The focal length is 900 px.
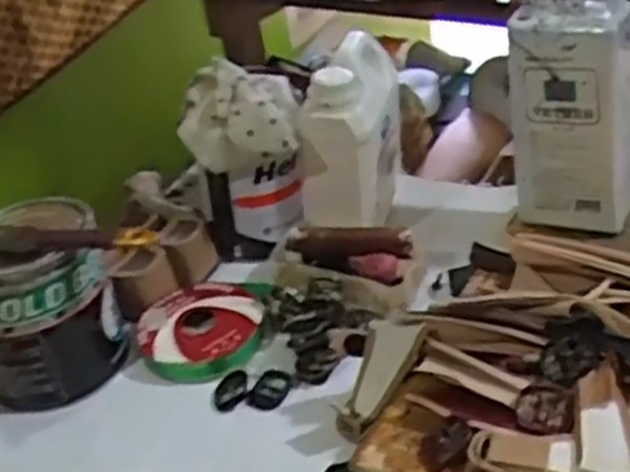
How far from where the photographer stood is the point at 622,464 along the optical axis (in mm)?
510

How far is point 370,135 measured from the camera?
29.89 inches

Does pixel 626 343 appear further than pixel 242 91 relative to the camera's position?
No

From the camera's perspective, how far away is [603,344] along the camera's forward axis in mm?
561

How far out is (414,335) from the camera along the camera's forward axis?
615mm

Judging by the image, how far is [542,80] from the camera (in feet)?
2.248

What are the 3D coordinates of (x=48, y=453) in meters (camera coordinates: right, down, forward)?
(-0.189, 0.154, 0.669)

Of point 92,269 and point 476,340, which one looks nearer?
point 476,340

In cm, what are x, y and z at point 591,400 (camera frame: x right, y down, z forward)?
(17.1, 10.1, 55.3)

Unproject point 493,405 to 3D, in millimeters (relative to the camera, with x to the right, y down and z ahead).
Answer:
(112, 106, 565)

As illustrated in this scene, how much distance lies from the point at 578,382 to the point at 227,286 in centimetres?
32.7

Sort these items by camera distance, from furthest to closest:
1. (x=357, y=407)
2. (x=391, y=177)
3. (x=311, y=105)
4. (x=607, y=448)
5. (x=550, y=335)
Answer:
(x=391, y=177) > (x=311, y=105) > (x=357, y=407) > (x=550, y=335) > (x=607, y=448)

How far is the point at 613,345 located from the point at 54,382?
400 millimetres

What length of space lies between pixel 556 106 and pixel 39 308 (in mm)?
414

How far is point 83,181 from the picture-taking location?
6.047 feet

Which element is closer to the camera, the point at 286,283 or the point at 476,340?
the point at 476,340

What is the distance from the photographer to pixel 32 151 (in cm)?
166.7

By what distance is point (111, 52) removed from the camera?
1740 mm

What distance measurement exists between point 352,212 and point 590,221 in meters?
0.208

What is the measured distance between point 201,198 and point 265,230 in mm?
91

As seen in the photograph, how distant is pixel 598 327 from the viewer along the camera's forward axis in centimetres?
56.7

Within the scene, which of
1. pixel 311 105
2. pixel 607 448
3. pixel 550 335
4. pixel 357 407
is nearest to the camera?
pixel 607 448

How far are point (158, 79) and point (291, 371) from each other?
1.231 metres
